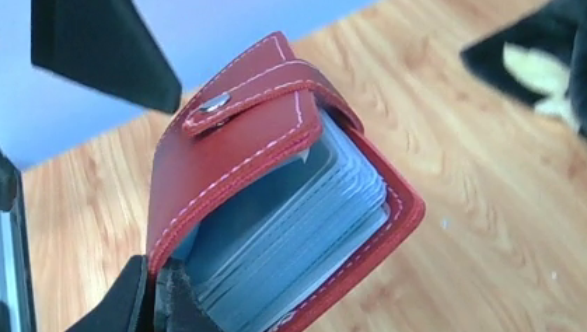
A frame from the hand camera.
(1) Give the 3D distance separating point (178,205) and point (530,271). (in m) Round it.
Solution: approximately 0.38 meters
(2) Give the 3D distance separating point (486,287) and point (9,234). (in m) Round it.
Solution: approximately 0.45 meters
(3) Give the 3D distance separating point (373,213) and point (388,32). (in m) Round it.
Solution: approximately 0.54 meters
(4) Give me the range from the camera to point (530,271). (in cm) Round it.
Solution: approximately 46 centimeters
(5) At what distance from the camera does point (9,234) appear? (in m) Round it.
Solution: approximately 0.59 meters
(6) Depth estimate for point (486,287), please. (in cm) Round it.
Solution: approximately 45 centimeters
